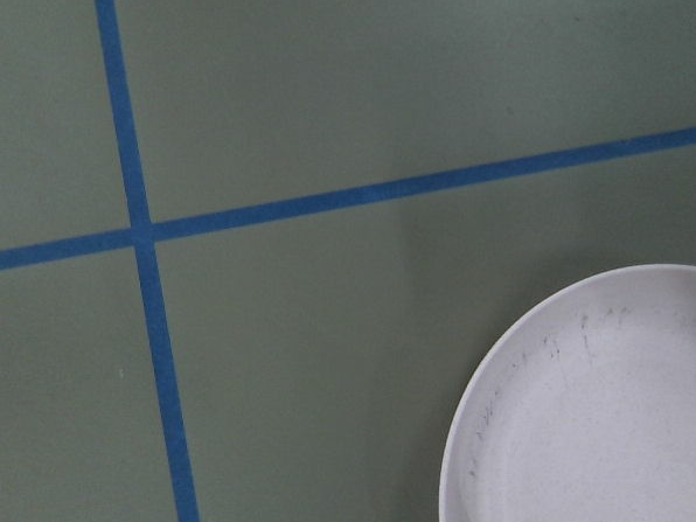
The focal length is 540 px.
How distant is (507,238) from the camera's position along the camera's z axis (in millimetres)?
291

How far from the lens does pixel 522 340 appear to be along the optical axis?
263 millimetres

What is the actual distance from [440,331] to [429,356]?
15mm

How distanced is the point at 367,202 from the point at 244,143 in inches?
2.84

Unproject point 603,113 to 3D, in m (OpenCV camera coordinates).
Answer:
(0.143, -0.082, 0.303)

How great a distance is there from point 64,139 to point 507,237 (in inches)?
9.36

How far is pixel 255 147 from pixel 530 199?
5.94 inches

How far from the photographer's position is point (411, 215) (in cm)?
29.0

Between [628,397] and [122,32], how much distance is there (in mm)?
328

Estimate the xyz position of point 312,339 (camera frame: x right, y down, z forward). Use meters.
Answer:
(-0.018, 0.040, 0.278)

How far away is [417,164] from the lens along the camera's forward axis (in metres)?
0.293

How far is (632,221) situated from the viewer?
0.971 feet

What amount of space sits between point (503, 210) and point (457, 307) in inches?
2.31

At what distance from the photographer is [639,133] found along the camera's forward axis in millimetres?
303

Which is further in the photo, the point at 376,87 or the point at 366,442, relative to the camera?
the point at 376,87

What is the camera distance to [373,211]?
0.289 meters

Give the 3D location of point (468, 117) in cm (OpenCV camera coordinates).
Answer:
(6.6, -7.9, 29.8)

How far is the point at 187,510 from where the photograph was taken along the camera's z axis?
26.4cm

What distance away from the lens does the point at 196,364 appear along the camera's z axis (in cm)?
27.3

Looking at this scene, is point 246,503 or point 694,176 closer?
point 246,503
